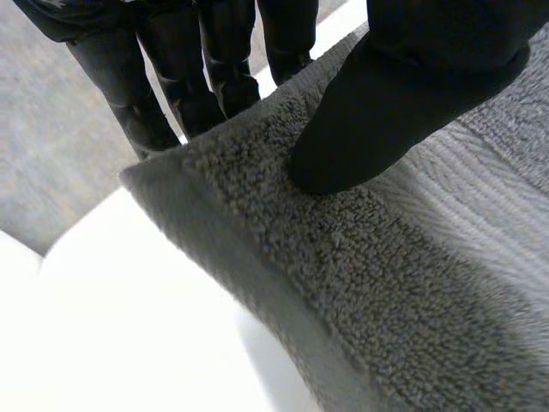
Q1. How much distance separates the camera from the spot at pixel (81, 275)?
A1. 45.8 cm

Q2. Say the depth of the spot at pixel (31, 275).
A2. 52.3 cm

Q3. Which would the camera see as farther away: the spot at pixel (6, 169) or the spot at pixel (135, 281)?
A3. the spot at pixel (6, 169)

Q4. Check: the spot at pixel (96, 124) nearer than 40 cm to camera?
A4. no

